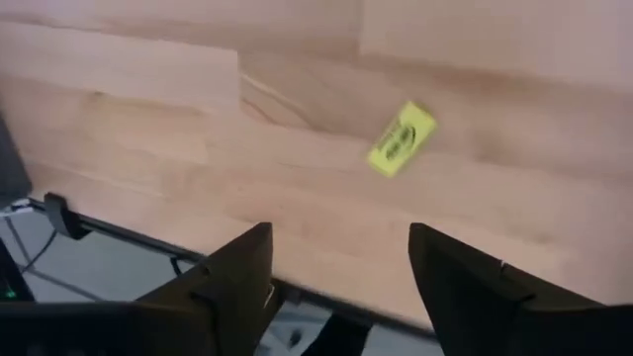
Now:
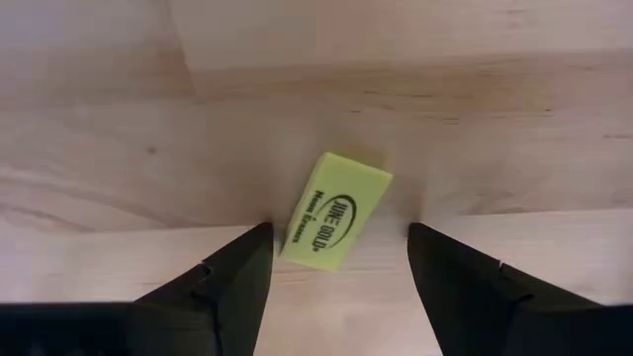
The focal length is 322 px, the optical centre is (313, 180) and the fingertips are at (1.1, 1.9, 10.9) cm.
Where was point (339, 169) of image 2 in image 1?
[413, 112]
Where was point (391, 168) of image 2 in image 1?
[437, 118]
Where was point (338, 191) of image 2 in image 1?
[409, 124]
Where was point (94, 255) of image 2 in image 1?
[271, 139]
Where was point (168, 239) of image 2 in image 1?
[311, 137]
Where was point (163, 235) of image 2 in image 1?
[308, 134]
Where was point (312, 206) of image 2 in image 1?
[394, 128]
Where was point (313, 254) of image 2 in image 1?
[384, 159]
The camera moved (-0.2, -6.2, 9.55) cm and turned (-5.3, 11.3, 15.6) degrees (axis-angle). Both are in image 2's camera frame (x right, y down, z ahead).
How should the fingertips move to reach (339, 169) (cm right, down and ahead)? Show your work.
Same point in image 1: (413, 112)
Lens distortion: small
Corrected for the turn = (413, 112) rotated by (5.3, -11.3, -15.6) degrees = (324, 67)
Disparity in y = 67 - 169 = -102 px
Pixels from centre = 67 - 180 = -113 px
Depth = (focal length * move down - pixels from centre * move ahead) / disparity = (322 * (-6.2) - (-113) * 9.55) / (-102) = (-1996.4 - (-1079.15)) / (-102) = -917.25 / (-102) = 9.0 cm
Right of the camera = (x - centre x) * depth / focal length = (339 - 313) * 9.0 / 322 = 0.7 cm
Down from the camera = (y - centre y) * depth / focal length = (169 - 180) * 9.0 / 322 = -0.3 cm
Offset = (right, down, depth) - fingertips = (0.7, -0.3, 9.0) - (1.1, 1.9, 10.9) = (-0.4, -2.2, -1.9) cm
If I closed now, would that point be between the fingertips? no
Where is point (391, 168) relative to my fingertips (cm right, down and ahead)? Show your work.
Same point in image 1: (437, 118)
Lens distortion: small
Corrected for the turn = (437, 118) rotated by (5.3, -11.3, -15.6) degrees = (347, 68)
Disparity in y = 68 - 168 = -100 px
Pixels from centre = 68 - 180 = -112 px
Depth = (focal length * move down - pixels from centre * move ahead) / disparity = (322 * (-6.2) - (-112) * 9.55) / (-100) = (-1996.4 - (-1069.6)) / (-100) = -926.8 / (-100) = 9.3 cm
Right of the camera = (x - centre x) * depth / focal length = (391 - 313) * 9.3 / 322 = 2.3 cm
Down from the camera = (y - centre y) * depth / focal length = (168 - 180) * 9.3 / 322 = -0.3 cm
Offset = (right, down, depth) - fingertips = (2.3, -0.3, 9.3) - (1.1, 1.9, 10.9) = (1.2, -2.2, -1.6) cm
If I closed now, would that point be between the fingertips? no
